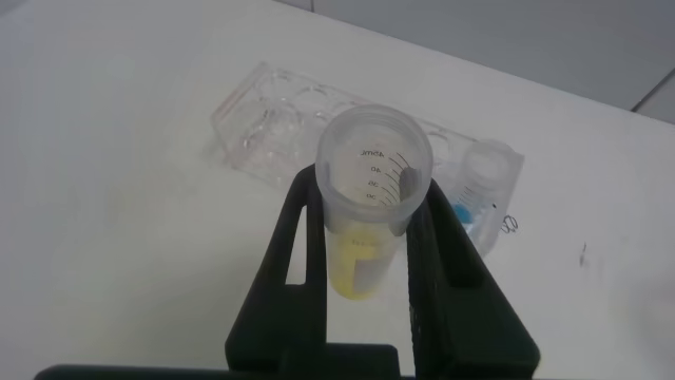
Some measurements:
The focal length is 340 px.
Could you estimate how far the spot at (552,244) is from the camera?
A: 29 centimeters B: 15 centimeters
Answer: A
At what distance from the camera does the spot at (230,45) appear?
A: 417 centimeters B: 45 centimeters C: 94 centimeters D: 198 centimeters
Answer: B
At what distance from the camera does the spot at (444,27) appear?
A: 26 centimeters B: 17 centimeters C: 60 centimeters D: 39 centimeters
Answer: D
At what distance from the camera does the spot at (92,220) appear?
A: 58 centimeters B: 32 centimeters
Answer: B
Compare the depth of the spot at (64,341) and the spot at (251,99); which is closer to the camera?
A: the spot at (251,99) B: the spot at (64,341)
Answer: B
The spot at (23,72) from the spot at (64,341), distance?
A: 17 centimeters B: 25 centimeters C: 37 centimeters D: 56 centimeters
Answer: C
